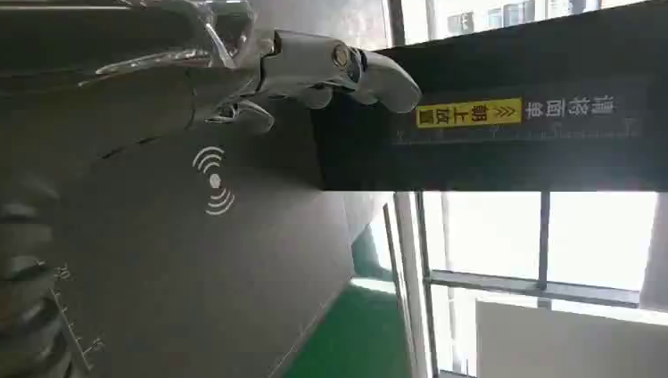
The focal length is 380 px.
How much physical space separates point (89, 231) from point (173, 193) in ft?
0.219

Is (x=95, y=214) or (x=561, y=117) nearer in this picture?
(x=95, y=214)

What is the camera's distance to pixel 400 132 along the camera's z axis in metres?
0.398

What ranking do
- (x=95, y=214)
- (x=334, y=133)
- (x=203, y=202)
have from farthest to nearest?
(x=334, y=133) → (x=203, y=202) → (x=95, y=214)

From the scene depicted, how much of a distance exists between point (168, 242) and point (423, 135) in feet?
0.848

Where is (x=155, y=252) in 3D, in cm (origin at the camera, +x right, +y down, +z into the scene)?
(-12.1, 4.3, 25.5)

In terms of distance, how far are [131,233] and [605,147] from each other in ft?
1.233

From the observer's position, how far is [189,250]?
28.5 cm

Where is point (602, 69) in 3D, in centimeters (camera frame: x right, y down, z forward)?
(21.5, -9.5, 31.0)

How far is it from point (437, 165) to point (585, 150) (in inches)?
5.03

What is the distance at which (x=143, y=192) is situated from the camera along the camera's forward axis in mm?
246

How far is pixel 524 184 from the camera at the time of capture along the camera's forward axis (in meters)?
0.366

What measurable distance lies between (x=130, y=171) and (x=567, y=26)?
1.132 feet

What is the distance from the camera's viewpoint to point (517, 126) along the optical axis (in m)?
0.350

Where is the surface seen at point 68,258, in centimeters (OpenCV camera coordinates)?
(-14.4, 3.7, 20.0)

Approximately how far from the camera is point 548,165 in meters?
0.351

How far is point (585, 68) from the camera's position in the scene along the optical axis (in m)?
0.314

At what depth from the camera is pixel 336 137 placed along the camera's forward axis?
0.432 m

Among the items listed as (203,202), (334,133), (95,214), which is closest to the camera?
(95,214)

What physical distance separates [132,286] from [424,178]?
289mm

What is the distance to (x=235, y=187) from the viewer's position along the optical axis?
33.8 cm

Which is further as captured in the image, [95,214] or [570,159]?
[570,159]

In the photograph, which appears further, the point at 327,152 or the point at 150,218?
the point at 327,152
